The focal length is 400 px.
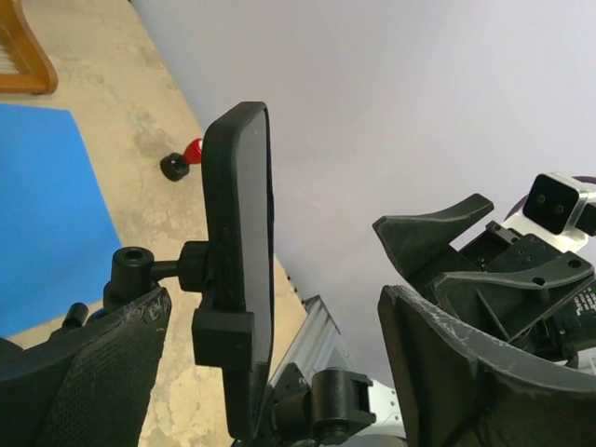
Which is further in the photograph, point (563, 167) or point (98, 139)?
point (563, 167)

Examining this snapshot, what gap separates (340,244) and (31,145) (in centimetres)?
52.6

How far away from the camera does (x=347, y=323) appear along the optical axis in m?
0.836

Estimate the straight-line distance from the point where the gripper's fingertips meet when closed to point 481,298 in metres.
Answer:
0.172

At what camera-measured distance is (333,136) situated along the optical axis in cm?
72.1

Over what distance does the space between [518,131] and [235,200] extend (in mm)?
628

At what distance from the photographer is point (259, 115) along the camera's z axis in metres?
0.168

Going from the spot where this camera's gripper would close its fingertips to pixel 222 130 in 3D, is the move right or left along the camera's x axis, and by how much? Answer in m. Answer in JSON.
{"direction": "left", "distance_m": 0.019}

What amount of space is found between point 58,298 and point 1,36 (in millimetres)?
310

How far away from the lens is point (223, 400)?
20.64 inches

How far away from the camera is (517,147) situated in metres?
0.630

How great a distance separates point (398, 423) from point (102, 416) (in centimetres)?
51.0

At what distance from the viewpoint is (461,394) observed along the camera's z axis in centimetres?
9.1

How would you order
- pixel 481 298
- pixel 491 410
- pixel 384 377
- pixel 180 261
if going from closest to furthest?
pixel 491 410, pixel 180 261, pixel 481 298, pixel 384 377

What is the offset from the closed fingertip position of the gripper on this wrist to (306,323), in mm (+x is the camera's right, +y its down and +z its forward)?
(23, 166, 622)

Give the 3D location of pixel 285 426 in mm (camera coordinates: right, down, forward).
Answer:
(-17, 278, 543)

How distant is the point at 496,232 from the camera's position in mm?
332

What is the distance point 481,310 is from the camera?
0.266m

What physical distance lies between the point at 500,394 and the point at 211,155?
0.329 feet

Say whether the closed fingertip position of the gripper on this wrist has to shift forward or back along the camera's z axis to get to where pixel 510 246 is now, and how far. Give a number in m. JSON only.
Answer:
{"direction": "forward", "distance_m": 0.172}

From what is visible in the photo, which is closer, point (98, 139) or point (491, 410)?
point (491, 410)

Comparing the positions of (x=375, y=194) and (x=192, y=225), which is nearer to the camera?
(x=192, y=225)

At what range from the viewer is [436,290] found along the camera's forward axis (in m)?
0.248

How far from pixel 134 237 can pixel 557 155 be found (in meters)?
0.634

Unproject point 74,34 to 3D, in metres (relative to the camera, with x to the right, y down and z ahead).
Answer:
(-0.316, -0.266, 0.566)

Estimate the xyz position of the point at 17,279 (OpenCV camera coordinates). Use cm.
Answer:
(-26.1, 5.2, 37.1)

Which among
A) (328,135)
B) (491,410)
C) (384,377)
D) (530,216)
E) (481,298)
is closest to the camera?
(491,410)
